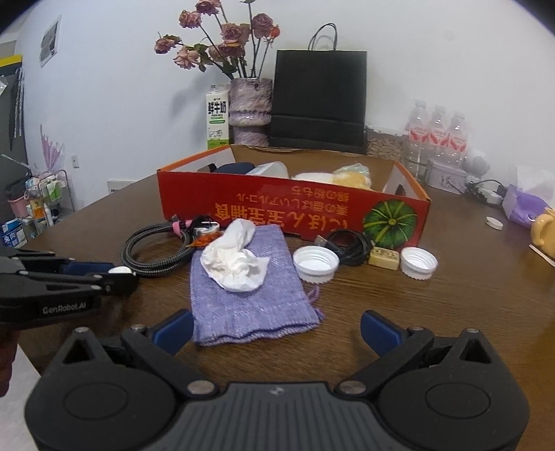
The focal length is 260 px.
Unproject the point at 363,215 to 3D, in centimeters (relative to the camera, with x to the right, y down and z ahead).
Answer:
(8.9, -3.7, 25.9)

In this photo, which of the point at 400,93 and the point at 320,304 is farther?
the point at 400,93

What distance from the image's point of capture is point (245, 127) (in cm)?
68.8

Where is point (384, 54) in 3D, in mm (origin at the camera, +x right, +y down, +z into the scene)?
(306, -566, 538)

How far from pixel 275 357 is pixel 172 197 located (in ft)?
0.81

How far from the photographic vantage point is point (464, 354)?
68 mm

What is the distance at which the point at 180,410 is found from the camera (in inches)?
1.82

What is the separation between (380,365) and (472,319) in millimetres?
195

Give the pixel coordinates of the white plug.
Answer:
[119,270]

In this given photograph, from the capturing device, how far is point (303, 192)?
0.26 meters

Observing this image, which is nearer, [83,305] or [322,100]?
[83,305]

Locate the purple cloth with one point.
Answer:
[249, 298]

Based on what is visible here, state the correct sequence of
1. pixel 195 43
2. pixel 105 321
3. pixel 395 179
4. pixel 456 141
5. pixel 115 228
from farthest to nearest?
1. pixel 195 43
2. pixel 456 141
3. pixel 395 179
4. pixel 115 228
5. pixel 105 321

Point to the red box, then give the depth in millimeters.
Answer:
(288, 211), 280 millimeters

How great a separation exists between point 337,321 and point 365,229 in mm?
117

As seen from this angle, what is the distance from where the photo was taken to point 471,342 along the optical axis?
0.233ft

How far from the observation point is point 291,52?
54.9 cm

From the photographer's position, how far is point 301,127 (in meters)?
0.64

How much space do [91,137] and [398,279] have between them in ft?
5.20

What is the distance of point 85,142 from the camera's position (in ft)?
3.60
